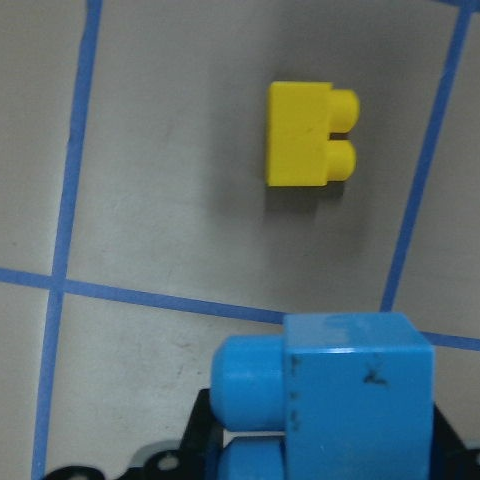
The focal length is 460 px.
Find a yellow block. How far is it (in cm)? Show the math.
Pixel: (306, 110)
Edge pixels: (311, 185), (313, 82)
Apparent size = √((313 − 311)² + (185 − 82)²) = 103 px
True size ≈ 6.3 cm
Depth = focal length × true size / apparent size = 460 × 6.3 / 103 = 28.1 cm
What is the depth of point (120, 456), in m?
0.36
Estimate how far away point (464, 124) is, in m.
0.33
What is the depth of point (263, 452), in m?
0.13
